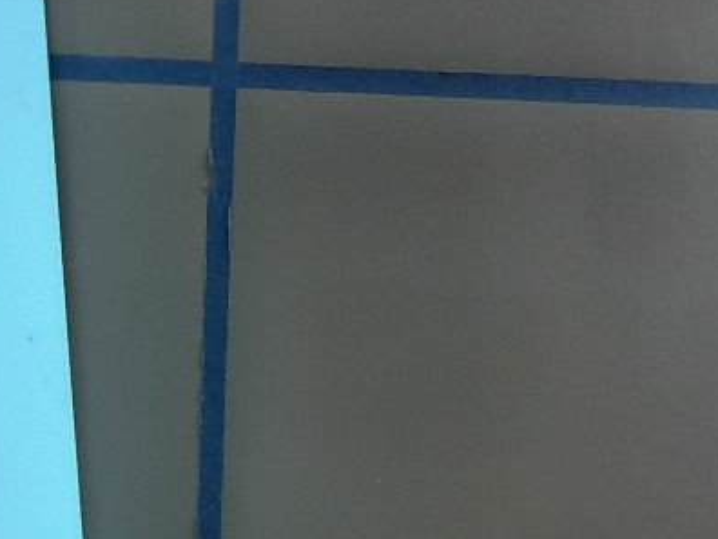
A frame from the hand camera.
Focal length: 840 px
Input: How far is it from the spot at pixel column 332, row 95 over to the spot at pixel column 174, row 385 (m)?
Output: approx. 0.133 meters
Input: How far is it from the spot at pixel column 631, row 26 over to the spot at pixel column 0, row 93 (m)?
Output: approx. 0.236 meters
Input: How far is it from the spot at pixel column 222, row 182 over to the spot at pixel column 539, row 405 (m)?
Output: approx. 0.157 meters
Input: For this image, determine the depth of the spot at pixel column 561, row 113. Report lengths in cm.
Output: approx. 33.9 centimeters
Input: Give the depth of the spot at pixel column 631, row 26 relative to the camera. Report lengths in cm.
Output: approx. 33.9 centimeters
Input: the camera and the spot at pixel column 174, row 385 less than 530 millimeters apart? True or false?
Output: true
